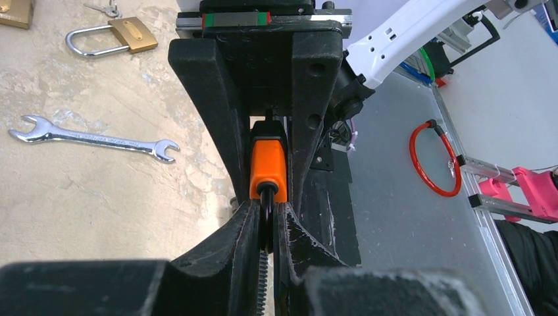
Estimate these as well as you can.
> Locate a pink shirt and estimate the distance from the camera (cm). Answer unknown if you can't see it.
unknown
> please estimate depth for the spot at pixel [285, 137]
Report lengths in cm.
approx. 16.9 cm
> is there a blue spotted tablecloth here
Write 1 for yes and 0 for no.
0
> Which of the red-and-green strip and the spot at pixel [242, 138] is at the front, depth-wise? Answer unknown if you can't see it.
the red-and-green strip
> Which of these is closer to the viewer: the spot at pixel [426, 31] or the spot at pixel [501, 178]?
the spot at pixel [426, 31]
